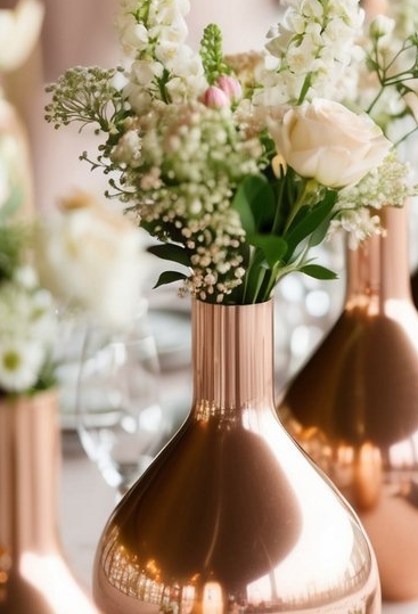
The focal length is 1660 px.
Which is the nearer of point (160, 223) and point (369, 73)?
point (160, 223)

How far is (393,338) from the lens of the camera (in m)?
1.35

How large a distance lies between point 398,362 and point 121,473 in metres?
0.30

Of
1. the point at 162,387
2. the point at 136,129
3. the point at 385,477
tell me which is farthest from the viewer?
the point at 162,387

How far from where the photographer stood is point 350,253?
1.37 m

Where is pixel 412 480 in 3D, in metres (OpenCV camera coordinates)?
(0.16, 0.14, 1.33)

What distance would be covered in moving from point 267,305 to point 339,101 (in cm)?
20

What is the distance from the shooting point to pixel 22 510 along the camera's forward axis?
903 millimetres

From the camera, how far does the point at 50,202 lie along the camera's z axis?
4150 millimetres

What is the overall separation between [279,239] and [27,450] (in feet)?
0.80

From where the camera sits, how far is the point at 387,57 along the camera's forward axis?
139 centimetres

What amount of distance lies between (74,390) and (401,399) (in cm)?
62

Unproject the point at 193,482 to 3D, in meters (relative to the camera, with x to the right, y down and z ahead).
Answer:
(-0.01, 0.12, 1.11)

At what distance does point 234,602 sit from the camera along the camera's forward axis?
42.8 inches

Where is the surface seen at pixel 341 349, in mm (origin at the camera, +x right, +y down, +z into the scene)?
(108, 34, 1356)

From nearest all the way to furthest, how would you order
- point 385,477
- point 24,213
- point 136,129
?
point 24,213
point 136,129
point 385,477

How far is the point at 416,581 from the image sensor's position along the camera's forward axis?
1.37 metres

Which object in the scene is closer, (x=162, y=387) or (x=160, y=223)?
(x=160, y=223)

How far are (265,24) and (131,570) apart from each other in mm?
5406

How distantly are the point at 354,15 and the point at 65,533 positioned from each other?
2.13ft

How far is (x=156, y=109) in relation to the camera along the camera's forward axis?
1.04 m

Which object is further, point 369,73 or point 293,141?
point 369,73

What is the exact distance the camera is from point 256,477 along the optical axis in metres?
1.11
